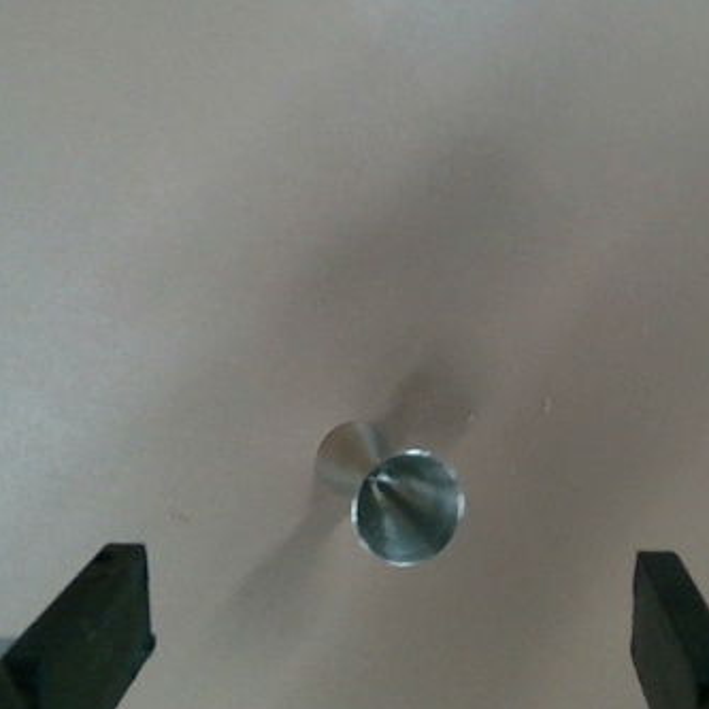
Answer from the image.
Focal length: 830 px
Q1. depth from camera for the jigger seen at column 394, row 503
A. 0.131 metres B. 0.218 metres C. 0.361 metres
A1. C

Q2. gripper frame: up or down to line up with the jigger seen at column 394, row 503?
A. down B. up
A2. A

